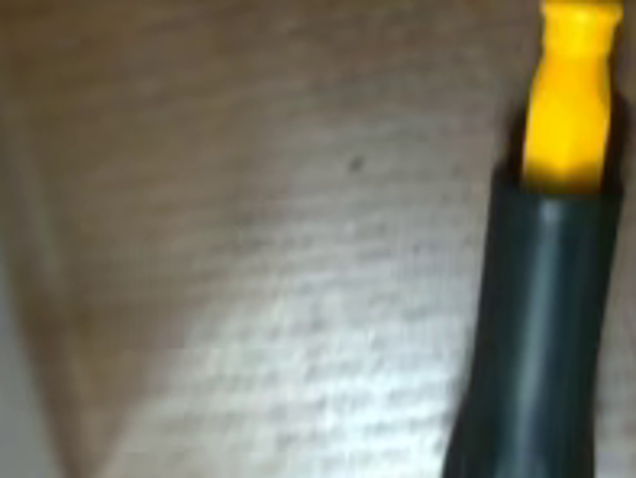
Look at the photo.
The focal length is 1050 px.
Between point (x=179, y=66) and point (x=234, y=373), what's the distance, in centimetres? approx. 5 centimetres
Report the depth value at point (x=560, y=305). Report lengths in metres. approx. 0.14 metres
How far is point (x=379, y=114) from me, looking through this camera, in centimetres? approx. 15 centimetres
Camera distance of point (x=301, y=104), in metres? approx. 0.15 metres
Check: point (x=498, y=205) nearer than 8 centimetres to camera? no
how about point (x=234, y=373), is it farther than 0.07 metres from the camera yes
